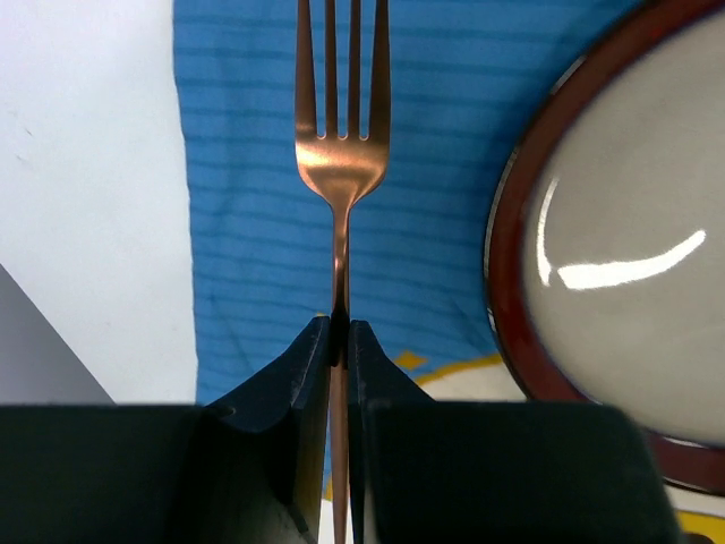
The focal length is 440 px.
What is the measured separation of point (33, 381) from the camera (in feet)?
0.999

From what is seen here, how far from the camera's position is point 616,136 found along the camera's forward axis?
15.9 cm

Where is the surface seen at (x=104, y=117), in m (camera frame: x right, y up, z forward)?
(-0.131, 0.084, 0.227)

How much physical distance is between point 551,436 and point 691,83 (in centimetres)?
17.0

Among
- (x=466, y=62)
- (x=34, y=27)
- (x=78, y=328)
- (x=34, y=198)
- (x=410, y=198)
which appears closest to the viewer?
(x=466, y=62)

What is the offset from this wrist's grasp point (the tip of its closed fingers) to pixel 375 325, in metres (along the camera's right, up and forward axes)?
(0.014, -0.006, 0.072)

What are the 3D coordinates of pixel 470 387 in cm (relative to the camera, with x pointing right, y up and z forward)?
(5.6, -5.3, 21.9)

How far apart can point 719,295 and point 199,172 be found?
0.229 metres

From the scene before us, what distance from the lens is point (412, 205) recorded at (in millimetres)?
194

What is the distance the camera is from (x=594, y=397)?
0.646 feet

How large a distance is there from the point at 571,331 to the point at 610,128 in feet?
0.271

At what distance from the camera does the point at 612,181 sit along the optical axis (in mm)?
165

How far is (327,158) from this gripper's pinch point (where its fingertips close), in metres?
0.056

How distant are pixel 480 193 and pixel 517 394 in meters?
0.099

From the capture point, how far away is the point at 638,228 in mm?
168

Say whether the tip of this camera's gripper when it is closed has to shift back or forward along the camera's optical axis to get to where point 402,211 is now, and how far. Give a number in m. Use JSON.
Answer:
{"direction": "forward", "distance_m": 0.047}

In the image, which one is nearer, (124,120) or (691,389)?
(691,389)

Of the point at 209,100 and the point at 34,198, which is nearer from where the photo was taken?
the point at 209,100

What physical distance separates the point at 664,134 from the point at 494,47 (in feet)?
0.223

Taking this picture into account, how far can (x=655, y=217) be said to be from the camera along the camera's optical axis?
0.165 metres

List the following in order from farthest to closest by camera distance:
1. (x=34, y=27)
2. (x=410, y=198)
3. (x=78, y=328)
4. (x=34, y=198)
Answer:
(x=78, y=328), (x=34, y=198), (x=34, y=27), (x=410, y=198)

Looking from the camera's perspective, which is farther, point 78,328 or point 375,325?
point 78,328

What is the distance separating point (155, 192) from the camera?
234 millimetres

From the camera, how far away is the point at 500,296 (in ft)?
0.600

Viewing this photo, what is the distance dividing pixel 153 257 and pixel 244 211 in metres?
0.073

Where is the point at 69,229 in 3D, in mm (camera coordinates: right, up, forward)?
(-171, 30, 261)

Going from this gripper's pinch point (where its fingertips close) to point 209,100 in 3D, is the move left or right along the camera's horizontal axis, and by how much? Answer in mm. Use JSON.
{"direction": "left", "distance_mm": 62}
